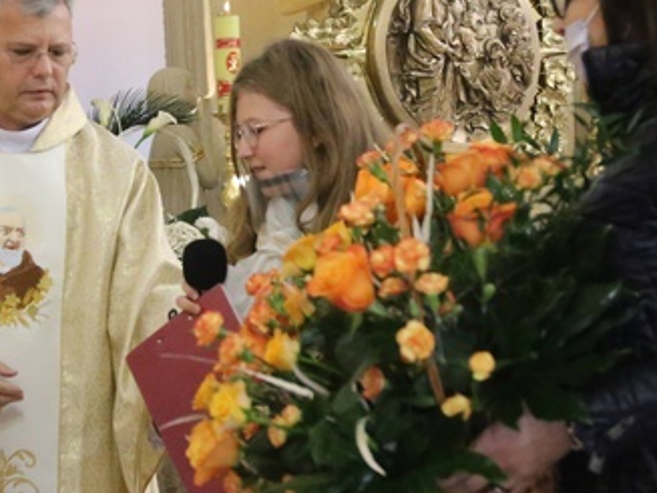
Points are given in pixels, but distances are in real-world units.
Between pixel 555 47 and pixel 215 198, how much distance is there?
162cm

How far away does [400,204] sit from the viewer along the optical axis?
5.74ft

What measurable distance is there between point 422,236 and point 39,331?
177cm

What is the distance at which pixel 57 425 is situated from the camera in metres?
3.31

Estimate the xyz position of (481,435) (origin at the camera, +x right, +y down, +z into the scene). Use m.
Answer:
(0.16, 0.20, 1.67)

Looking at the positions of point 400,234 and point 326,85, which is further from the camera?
point 326,85

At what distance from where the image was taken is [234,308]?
2.68m

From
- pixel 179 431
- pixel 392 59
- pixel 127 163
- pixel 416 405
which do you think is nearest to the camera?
pixel 416 405

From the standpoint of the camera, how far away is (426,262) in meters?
1.61

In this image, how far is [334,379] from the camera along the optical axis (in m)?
1.70

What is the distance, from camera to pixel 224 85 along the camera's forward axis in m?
5.75

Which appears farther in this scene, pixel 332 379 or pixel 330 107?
pixel 330 107

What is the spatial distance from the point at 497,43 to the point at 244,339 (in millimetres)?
4465

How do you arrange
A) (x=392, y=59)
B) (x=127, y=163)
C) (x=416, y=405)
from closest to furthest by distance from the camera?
(x=416, y=405)
(x=127, y=163)
(x=392, y=59)

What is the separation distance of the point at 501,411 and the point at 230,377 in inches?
12.6

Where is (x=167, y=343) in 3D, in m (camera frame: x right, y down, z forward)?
(-0.27, 0.16, 2.62)

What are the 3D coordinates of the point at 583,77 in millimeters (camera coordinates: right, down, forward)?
(286, -190, 1786)

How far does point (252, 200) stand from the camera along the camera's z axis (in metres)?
2.92

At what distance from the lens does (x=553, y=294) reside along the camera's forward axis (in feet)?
5.37

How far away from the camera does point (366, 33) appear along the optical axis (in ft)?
19.2

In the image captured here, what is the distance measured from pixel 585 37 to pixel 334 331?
441 mm

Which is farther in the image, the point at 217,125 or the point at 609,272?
the point at 217,125

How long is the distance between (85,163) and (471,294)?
1.88 m
